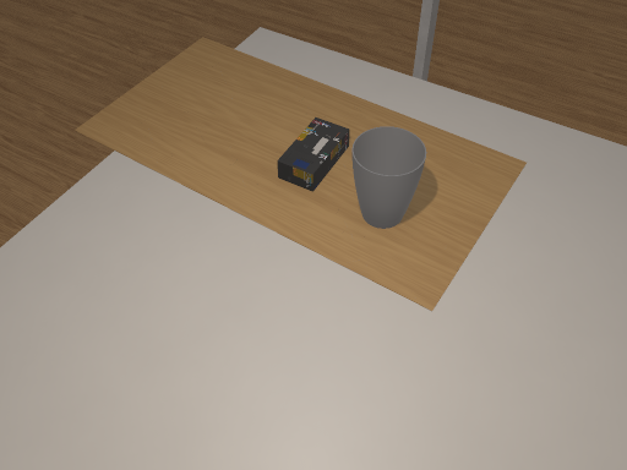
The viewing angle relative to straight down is 40 deg.
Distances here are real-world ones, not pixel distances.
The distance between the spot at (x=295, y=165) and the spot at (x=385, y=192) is 15 centimeters.
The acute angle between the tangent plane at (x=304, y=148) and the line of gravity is 90 deg.
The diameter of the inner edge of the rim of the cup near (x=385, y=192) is 8 centimeters.
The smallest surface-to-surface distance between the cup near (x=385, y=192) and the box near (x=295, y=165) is 6 centimeters.
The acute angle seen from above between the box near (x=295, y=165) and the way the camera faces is 30 deg.
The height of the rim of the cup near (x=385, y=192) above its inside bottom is 10 centimeters.
